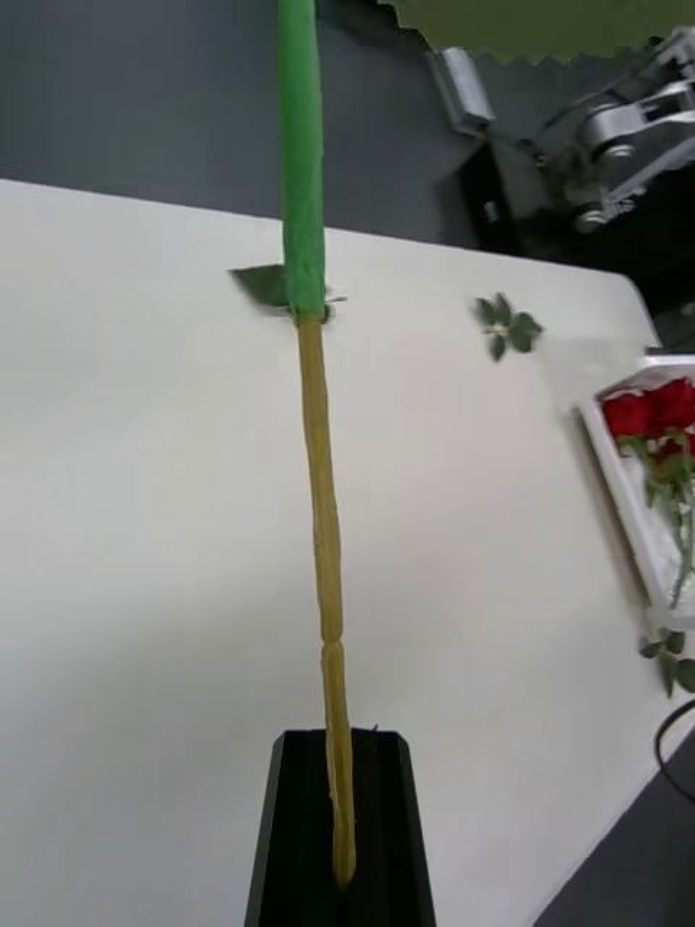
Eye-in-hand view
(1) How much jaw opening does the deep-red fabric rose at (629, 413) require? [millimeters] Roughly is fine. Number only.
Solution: 61
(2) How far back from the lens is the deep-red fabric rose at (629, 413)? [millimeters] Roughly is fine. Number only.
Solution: 794
